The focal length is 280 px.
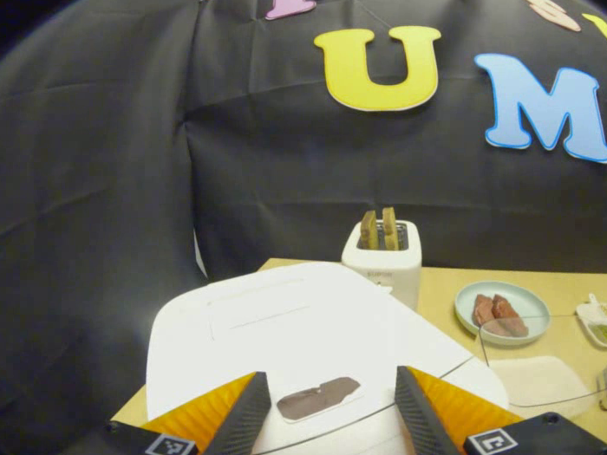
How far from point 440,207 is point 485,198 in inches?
4.89

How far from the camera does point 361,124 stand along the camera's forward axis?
643 mm

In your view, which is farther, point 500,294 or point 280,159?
point 280,159

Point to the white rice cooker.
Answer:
(300, 355)

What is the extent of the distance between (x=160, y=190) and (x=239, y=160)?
0.285 meters

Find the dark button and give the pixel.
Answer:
[319, 397]

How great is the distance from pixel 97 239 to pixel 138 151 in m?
0.325

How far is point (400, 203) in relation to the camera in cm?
68.4

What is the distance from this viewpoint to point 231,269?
1.014 metres

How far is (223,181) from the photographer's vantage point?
2.881ft

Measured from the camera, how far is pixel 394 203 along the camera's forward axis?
2.262 feet

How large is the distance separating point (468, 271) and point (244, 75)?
0.916 metres

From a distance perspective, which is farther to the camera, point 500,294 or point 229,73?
point 229,73

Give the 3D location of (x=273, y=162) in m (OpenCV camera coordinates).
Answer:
(-0.088, -0.214, 0.780)

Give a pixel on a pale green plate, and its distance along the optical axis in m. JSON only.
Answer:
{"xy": [528, 306], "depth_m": 0.443}

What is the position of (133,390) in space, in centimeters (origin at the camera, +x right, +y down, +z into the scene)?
(-65.3, 64.8, 71.1)

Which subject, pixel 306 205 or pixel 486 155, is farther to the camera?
pixel 306 205

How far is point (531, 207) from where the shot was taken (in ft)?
1.753

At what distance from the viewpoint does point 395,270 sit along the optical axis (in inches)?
15.60

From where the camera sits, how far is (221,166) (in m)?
0.858

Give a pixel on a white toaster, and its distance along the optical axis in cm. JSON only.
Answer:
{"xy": [382, 259], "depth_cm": 41.0}
